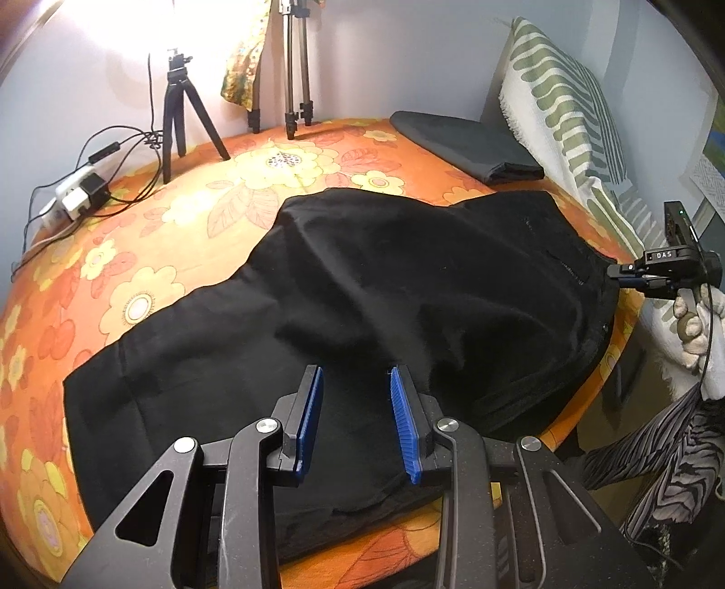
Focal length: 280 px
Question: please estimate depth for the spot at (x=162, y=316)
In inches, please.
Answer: 7.7 in.

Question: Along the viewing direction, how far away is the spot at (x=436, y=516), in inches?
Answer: 5.2 in.

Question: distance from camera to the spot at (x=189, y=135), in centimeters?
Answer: 40.1 cm.

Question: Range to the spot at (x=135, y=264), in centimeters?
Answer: 23.6 cm.

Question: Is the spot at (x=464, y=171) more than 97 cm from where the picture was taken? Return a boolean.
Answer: False

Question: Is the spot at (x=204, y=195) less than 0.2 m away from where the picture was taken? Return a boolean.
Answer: False

